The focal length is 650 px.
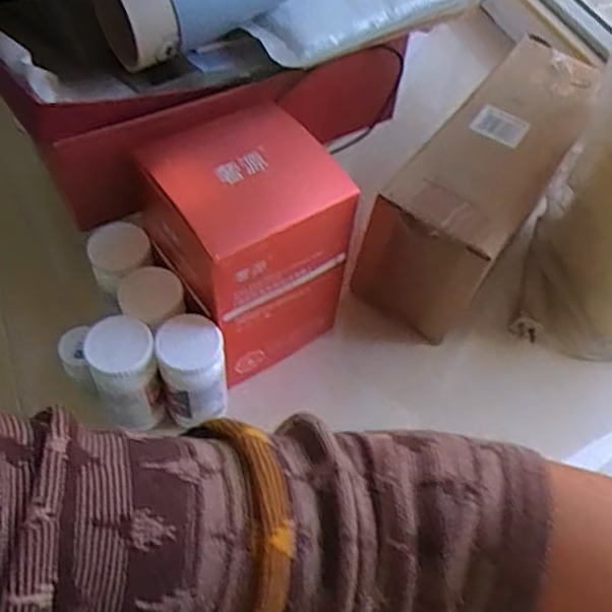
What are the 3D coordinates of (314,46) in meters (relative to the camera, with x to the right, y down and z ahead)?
(0.007, -0.205, 0.514)

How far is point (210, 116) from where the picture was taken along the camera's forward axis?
0.494 m

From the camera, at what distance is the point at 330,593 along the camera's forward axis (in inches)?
8.33

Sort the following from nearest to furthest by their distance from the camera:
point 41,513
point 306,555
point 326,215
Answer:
point 41,513, point 306,555, point 326,215

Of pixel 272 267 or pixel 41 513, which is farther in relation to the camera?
pixel 272 267

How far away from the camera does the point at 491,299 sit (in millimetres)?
748

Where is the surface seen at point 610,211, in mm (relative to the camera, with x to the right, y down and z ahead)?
(273, -84, 585)

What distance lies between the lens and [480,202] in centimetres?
53.6

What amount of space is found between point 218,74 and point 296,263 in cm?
15.6

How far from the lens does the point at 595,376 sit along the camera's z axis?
640 millimetres

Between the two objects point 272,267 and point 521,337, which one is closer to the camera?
point 272,267

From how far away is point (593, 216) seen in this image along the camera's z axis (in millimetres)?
610

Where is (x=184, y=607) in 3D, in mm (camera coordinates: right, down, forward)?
(-37, 92, 198)

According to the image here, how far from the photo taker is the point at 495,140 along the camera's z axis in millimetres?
563

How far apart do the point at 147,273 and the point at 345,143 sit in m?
0.238

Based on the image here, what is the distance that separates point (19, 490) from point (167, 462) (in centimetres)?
4.5

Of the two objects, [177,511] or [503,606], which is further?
[503,606]

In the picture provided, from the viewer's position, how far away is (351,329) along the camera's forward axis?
0.676 m

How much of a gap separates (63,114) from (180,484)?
0.331m

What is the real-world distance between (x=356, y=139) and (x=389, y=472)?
1.499ft

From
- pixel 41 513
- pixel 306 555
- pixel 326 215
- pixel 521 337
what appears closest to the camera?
pixel 41 513

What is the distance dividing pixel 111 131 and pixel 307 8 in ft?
0.664

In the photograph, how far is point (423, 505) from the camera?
22.6 centimetres
